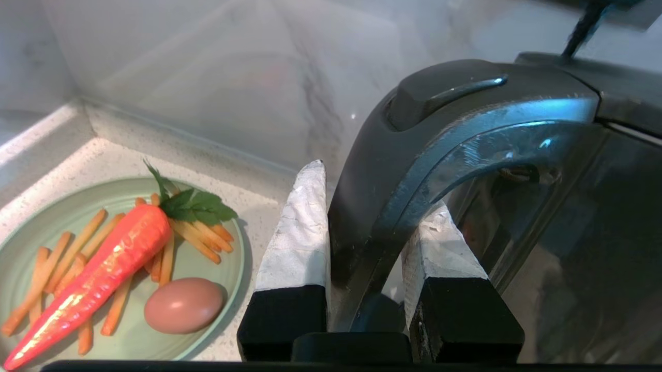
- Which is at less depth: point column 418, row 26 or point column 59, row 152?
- Point column 418, row 26.
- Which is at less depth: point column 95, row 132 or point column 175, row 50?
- Point column 175, row 50.
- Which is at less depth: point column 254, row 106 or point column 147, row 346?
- Point column 147, row 346.
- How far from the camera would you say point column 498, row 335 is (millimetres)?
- 70 mm.
